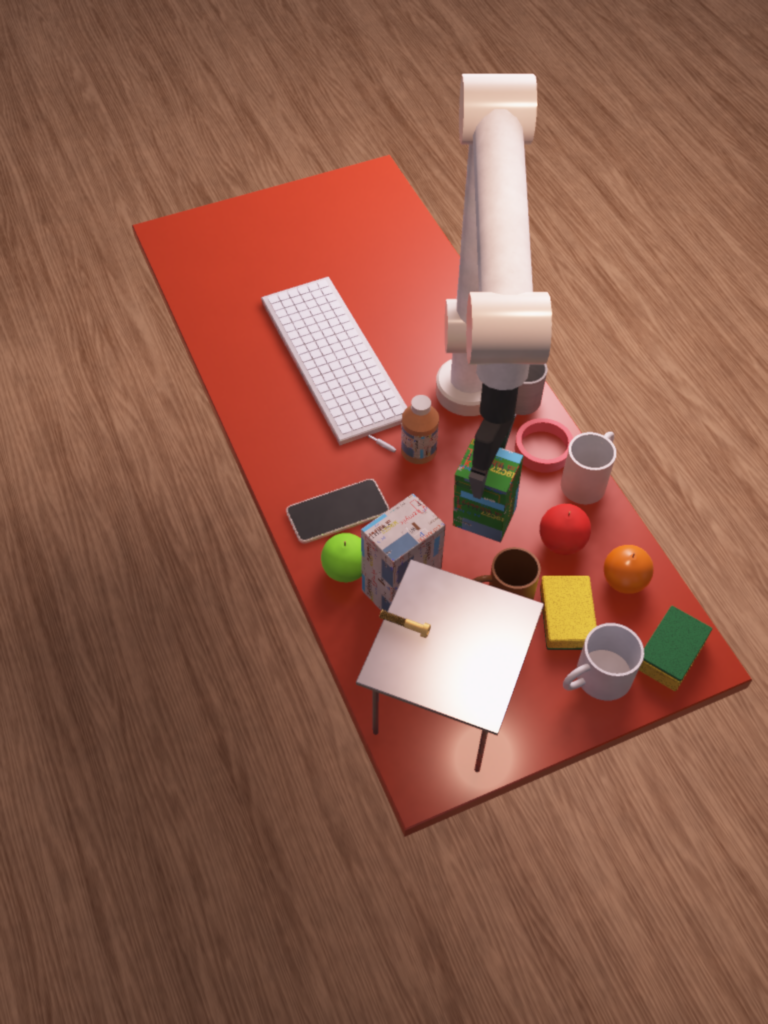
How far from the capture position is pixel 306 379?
1.811 metres

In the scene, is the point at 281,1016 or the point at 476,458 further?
the point at 281,1016

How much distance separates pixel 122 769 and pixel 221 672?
0.963 feet

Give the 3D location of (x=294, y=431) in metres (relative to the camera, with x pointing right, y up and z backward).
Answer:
(-0.146, 0.132, -1.764)

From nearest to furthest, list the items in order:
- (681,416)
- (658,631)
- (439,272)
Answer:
(658,631), (439,272), (681,416)

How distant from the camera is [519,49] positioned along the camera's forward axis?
3758mm

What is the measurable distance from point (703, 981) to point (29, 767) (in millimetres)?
1411

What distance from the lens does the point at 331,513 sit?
5.450 feet

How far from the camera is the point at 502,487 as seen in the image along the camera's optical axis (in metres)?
1.431

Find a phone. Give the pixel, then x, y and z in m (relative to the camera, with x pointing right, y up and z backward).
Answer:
(337, 511), at (-0.072, 0.001, -1.663)

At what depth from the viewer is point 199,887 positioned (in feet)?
6.975

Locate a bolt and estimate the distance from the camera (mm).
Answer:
(406, 623), 1344 mm

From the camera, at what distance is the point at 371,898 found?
211.6cm

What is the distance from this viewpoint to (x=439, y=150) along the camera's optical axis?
343.9 cm

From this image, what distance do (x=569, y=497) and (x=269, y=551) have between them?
3.470 feet

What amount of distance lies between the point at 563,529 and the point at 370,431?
0.368 m

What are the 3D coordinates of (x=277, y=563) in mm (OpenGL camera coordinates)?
(-252, -122, -2554)

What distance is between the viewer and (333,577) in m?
1.570

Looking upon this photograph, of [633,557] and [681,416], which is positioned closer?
[633,557]
